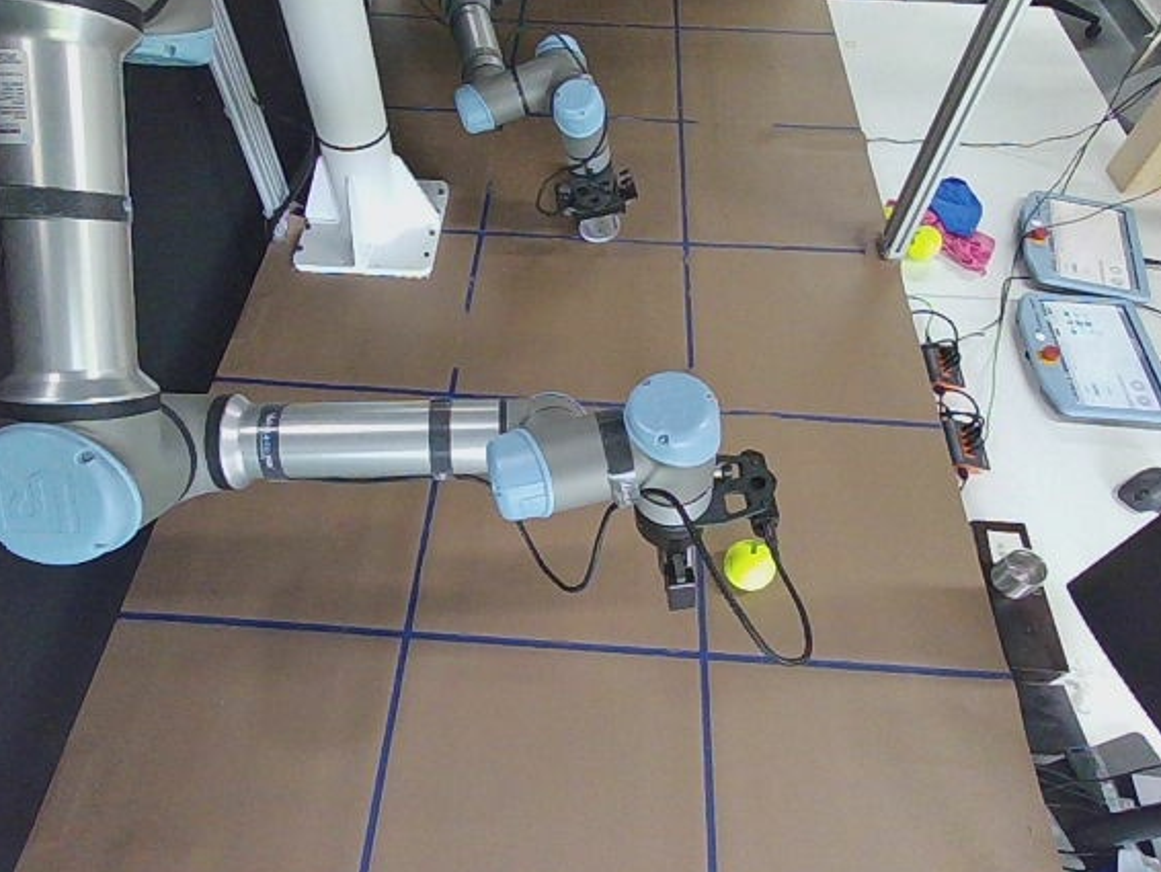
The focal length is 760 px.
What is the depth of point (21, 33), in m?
0.52
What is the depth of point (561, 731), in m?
0.95
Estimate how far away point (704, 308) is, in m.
1.37
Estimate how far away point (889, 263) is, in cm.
141.7
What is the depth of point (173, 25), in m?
0.65
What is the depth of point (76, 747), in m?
0.94
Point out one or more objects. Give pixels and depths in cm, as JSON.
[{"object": "yellow tennis ball by post", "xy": [926, 241], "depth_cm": 154.6}, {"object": "orange black power strip", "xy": [965, 433], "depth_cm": 128.7}, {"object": "pink cloth", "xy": [975, 251], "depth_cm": 157.1}, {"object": "blue cloth", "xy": [956, 206], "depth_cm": 166.1}, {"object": "black monitor", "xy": [1147, 598], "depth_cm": 88.2}, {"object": "black computer mouse", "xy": [1153, 487], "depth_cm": 124.2}]
